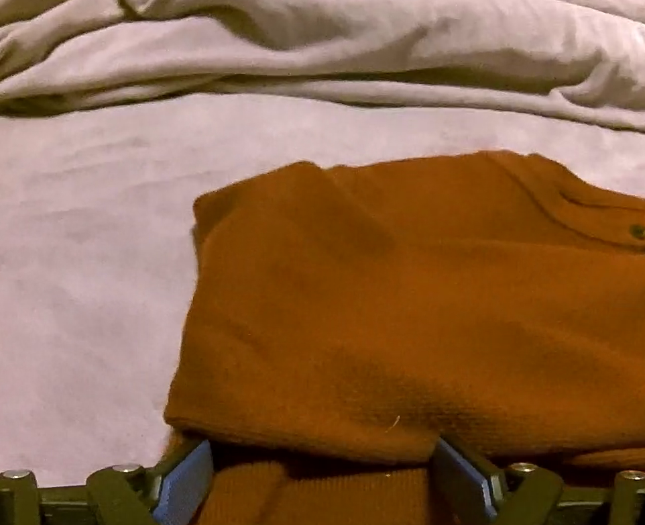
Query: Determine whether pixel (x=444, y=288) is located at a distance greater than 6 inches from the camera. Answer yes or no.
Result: Yes.
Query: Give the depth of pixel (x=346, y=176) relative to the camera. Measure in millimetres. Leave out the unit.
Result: 304
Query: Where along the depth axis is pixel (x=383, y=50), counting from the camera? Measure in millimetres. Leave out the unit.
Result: 452
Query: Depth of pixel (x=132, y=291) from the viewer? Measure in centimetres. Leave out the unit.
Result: 24.6
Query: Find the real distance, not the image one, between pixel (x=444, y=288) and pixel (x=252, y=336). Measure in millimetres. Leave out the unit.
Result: 90
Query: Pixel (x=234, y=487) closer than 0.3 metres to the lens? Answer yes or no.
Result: Yes.
